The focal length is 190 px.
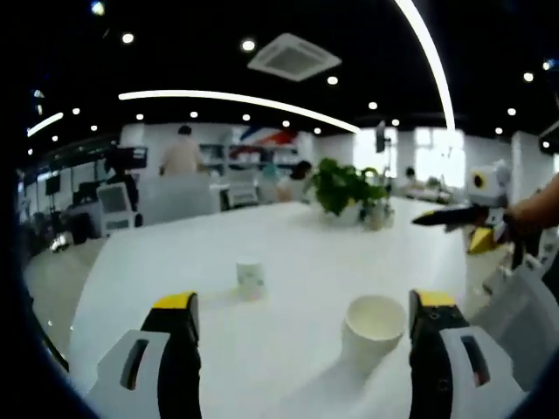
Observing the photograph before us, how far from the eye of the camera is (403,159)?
15.420ft

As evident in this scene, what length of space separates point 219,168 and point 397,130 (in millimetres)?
5434

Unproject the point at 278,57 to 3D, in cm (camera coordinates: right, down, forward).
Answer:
(-26.1, -197.5, 170.0)

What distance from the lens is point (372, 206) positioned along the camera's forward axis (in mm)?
788

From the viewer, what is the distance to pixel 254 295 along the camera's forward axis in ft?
1.136

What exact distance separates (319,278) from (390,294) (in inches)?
6.97

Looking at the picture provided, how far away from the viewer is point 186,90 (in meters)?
2.389

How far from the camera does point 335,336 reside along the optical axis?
252mm

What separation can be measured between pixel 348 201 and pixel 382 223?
185 millimetres

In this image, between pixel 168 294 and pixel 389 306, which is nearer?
pixel 389 306

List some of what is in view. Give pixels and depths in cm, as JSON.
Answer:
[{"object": "person", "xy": [182, 155], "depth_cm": 190.2}, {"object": "white table", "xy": [288, 253], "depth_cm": 56.4}, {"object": "potted green plant", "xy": [345, 190], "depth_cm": 77.2}]

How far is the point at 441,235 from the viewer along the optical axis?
68.3 centimetres

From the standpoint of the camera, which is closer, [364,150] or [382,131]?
[382,131]

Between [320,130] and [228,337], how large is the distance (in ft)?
22.729

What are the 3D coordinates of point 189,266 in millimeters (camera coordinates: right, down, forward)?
(-309, 148, 448)

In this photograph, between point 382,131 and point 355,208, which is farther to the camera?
point 382,131

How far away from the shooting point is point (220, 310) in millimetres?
302

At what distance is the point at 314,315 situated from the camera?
305 mm
